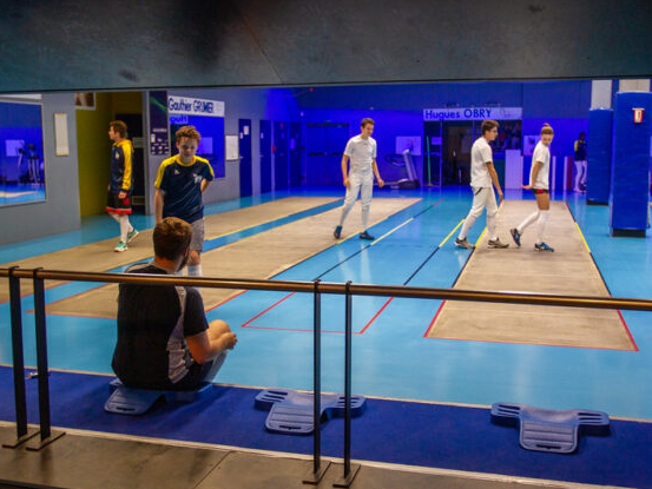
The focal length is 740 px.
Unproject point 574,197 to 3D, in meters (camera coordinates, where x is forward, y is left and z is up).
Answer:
(20.48, -6.94, 1.31)

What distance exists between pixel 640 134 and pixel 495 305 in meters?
6.30

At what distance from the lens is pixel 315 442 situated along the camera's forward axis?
11.1ft

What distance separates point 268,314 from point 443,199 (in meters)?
13.4

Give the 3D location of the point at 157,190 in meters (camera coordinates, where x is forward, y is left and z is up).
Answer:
(6.77, 1.54, 0.50)

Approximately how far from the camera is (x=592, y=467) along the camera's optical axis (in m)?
3.55

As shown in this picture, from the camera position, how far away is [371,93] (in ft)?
83.3

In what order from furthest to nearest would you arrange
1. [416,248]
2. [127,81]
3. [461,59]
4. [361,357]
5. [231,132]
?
[231,132] > [416,248] > [361,357] > [127,81] > [461,59]

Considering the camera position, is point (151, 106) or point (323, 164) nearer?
point (151, 106)

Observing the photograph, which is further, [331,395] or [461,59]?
[331,395]

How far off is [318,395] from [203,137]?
1577cm

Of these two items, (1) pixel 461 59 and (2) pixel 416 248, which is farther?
(2) pixel 416 248

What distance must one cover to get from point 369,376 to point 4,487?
2.54 meters

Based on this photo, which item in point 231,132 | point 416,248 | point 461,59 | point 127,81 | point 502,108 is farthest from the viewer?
point 502,108

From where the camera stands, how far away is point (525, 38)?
11.6 ft

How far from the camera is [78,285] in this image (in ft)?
27.1

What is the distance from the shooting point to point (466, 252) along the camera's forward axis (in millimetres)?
10289

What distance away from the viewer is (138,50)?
4170 millimetres

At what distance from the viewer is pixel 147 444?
12.4 ft

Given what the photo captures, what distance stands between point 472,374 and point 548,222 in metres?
9.75

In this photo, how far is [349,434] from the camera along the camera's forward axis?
3.30 meters

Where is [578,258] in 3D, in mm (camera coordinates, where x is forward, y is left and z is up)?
(9764, -3358, -189)

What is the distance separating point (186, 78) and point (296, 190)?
758 inches
